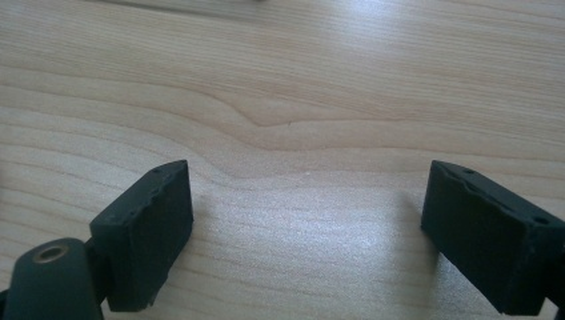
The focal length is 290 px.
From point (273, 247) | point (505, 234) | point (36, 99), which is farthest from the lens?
point (36, 99)

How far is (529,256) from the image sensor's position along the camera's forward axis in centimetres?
5.7

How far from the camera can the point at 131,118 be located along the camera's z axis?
12.5cm

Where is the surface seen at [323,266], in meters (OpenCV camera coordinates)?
(0.014, 0.036, 0.097)

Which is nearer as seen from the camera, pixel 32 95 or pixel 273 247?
pixel 273 247

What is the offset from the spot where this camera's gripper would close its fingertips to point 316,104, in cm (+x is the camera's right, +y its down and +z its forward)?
(0.6, -3.1, 1.6)

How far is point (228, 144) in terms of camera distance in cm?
11.9

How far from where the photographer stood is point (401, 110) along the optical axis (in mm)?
127

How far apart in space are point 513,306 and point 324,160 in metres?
0.070

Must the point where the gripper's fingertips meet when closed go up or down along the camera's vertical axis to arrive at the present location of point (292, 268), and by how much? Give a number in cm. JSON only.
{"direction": "down", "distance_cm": 3.0}

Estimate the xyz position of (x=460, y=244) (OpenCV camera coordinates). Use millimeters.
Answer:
(45, 22, 73)

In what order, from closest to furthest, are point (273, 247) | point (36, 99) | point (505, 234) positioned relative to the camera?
1. point (505, 234)
2. point (273, 247)
3. point (36, 99)

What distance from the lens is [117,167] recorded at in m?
0.114

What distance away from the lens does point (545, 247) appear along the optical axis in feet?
0.186

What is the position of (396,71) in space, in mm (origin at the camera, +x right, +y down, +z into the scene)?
(54, -42, 137)

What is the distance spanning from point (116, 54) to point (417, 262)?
0.530 ft

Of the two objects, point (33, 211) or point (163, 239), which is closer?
point (163, 239)

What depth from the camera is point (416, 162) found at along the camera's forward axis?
0.115m

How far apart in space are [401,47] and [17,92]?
183mm

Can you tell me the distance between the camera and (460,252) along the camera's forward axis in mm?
73

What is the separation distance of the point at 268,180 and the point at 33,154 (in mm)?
96

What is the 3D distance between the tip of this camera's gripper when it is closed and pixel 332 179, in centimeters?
1.1

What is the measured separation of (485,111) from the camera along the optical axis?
0.127 meters

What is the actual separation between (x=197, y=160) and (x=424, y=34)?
0.426 ft

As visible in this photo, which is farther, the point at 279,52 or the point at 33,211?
the point at 279,52

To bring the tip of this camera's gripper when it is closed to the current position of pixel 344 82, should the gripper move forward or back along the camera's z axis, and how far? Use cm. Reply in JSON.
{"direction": "forward", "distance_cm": 2.2}

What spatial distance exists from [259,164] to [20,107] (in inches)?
4.36
